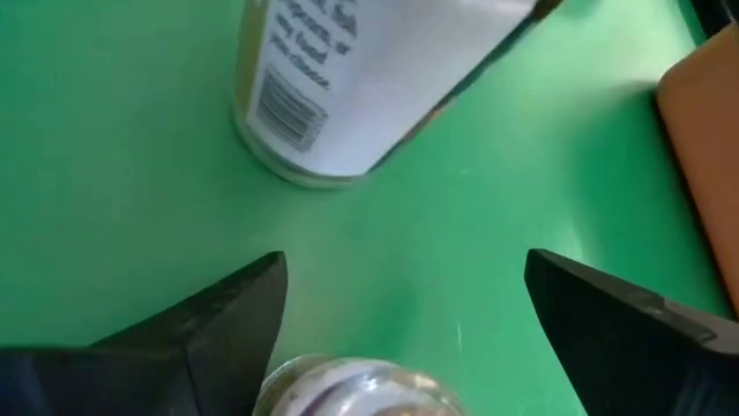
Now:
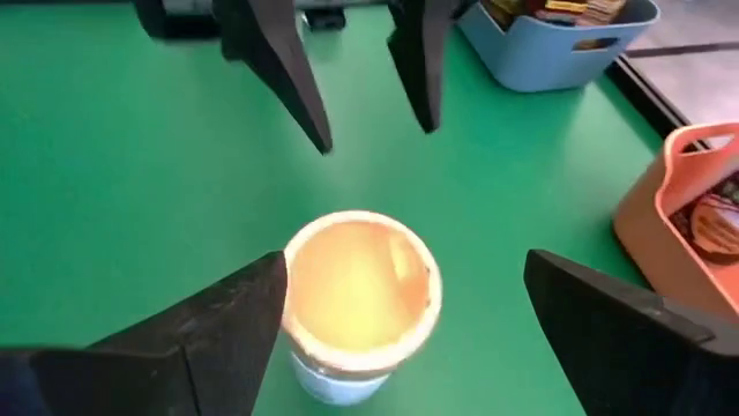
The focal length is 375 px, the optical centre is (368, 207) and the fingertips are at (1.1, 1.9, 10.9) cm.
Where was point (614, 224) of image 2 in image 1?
[653, 95]
